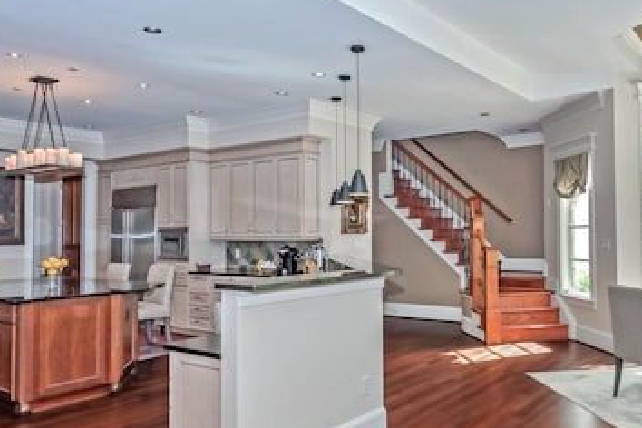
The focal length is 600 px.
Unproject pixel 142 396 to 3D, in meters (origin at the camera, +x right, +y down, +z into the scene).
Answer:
(-1.44, 1.48, 4.80)

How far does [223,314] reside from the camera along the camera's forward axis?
2.83m

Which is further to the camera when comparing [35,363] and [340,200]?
[340,200]

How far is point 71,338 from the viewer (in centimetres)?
465

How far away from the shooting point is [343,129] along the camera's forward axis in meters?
7.63

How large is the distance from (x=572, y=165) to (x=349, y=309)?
16.0ft

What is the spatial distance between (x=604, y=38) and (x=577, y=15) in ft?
2.42

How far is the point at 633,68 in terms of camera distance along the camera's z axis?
6518 mm

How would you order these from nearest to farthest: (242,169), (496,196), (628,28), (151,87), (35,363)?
(35,363), (628,28), (151,87), (242,169), (496,196)

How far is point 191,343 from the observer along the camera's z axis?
3.22 meters

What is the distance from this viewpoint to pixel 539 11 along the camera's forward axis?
4.96m

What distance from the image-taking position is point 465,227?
30.0 feet

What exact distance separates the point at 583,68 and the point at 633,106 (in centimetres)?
77

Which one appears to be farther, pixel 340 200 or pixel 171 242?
pixel 171 242

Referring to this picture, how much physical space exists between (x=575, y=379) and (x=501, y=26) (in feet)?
10.5

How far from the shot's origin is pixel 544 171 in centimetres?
822

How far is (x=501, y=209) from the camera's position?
370 inches

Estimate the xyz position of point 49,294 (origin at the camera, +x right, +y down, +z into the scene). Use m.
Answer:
(-2.05, 0.62, 4.59)

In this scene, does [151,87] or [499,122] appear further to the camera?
[499,122]

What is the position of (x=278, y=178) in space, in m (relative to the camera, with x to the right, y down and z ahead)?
(-0.52, -0.43, 7.53)

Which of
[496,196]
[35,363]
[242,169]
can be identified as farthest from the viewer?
[496,196]

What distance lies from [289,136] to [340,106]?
2.37 feet

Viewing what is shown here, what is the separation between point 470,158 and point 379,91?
3725 mm
